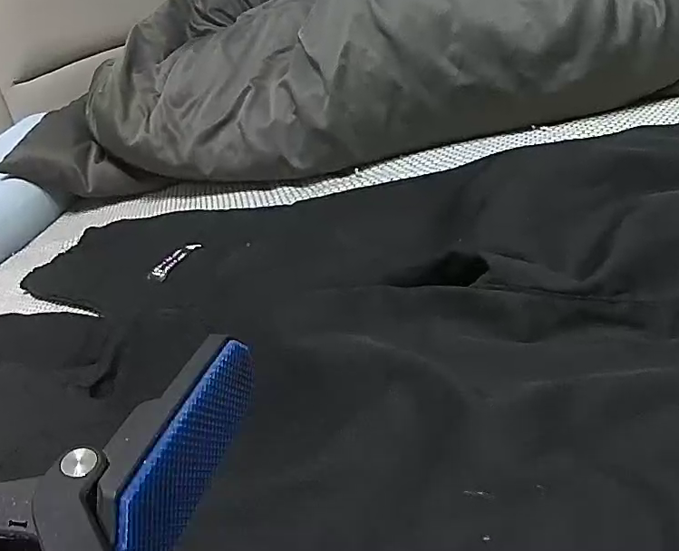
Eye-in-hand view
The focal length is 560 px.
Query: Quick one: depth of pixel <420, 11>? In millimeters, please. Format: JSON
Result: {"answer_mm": 597}
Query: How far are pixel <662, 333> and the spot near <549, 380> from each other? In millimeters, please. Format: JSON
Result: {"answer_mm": 66}
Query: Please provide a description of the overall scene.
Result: A black garment with a small light-coloured mark is spread over a pale, textured surface. Behind it lies a wrinkled, dark grey item made of a smooth fabric, with something light blue at the left edge. Part of a black gripper with a blue, textured pad is visible at the lower left.
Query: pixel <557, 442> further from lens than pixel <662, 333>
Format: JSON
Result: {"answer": false}
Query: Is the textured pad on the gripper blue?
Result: Yes, the textured pad on the gripper is blue.
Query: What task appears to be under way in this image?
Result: Handling or folding clothing.
